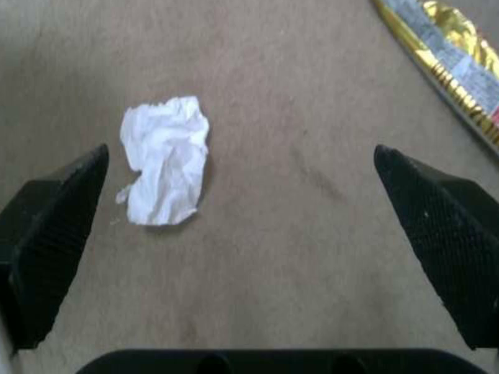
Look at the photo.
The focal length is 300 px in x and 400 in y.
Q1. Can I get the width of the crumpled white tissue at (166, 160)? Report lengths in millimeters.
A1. 77 mm.

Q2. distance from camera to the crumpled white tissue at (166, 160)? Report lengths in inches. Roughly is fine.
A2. 10 in.

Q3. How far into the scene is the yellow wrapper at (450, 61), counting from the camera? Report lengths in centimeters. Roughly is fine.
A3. 30 cm.

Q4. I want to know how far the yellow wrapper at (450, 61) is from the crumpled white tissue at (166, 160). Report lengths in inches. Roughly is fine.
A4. 11 in.

